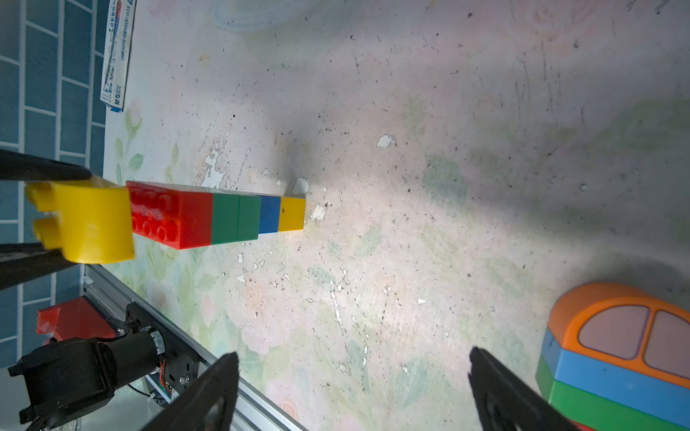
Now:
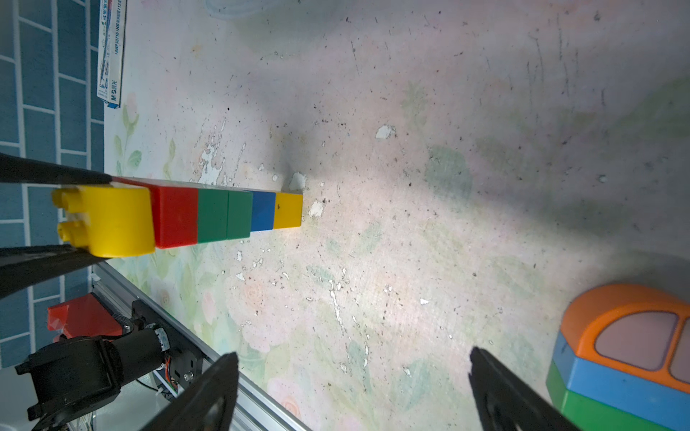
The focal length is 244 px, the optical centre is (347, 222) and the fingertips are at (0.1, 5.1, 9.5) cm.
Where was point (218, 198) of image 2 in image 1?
[230, 202]
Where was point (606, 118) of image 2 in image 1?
[585, 133]
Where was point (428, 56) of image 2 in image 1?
[426, 73]
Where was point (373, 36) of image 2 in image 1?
[376, 53]
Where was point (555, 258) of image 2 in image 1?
[542, 259]
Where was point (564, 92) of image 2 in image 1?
[548, 109]
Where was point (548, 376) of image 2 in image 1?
[537, 370]
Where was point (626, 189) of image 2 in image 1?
[604, 196]
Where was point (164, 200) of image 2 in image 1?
[182, 204]
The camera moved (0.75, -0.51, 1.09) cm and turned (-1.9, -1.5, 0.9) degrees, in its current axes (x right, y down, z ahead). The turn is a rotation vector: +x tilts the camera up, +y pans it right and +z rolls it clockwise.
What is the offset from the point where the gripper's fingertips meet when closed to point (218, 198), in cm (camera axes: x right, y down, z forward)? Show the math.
In image 1: (230, 202)
Lens distortion: small
Corrected for the turn = (230, 202) rotated by (1.9, 1.5, -0.9) degrees = (237, 196)
Disparity in x = 237 − 218 = 19 px
Pixels from centre = 237 − 347 = -110 px
Depth = (focal length × move right − pixels from centre × move ahead) ÷ disparity = (244 × 0.75 − (-110) × 1.09) ÷ 19 = (183 − (-119.9)) ÷ 19 = 302.9 ÷ 19 = 15.9 cm
Right of the camera ≈ -8.5 cm
Down from the camera ≈ -1.4 cm
From the fingertips = (right, down, depth) − fingertips = (-8.5, -1.4, 15.9) − (0.1, 5.1, 9.5) = (-8.6, -6.5, 6.4) cm
Would the fingertips close on that exact spot? no
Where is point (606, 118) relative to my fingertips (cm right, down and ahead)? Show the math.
In image 1: (585, 133)
Lens distortion: small
Corrected for the turn = (585, 133) rotated by (1.9, 1.5, -0.9) degrees = (600, 117)
Disparity in x = 600 − 606 = -6 px, too small to triangulate
Depth ≈ 14.3 cm
Right of the camera ≈ 15.2 cm
Down from the camera ≈ -5.7 cm
From the fingertips = (right, down, depth) − fingertips = (15.2, -5.7, 14.3) − (0.1, 5.1, 9.5) = (15.1, -10.8, 4.8) cm
Would the fingertips close on that exact spot? no
